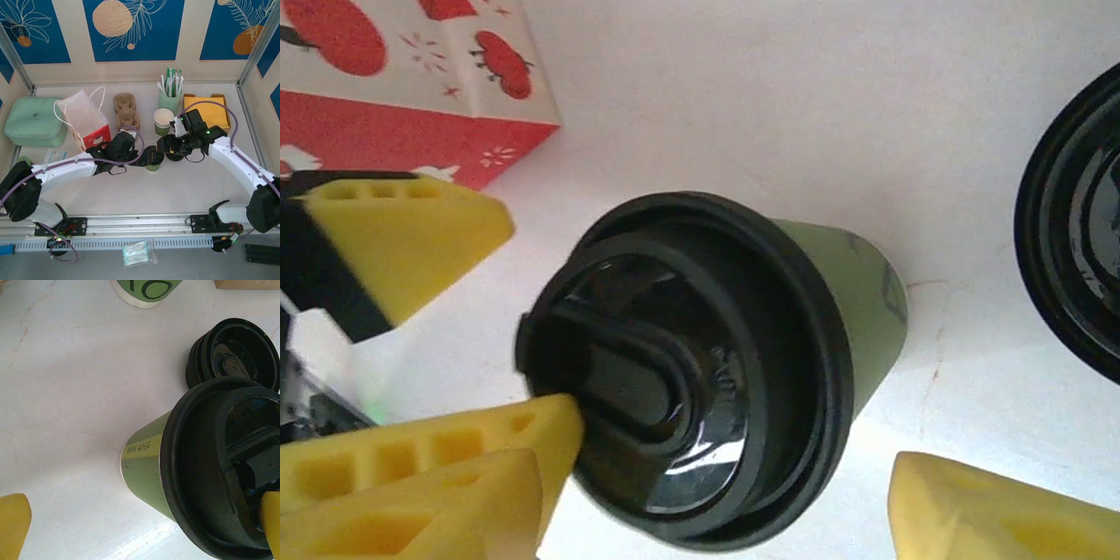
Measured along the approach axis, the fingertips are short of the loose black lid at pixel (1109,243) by 3.0 in.
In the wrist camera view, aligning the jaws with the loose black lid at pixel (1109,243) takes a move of 4.3 in to the right and 0.4 in up.
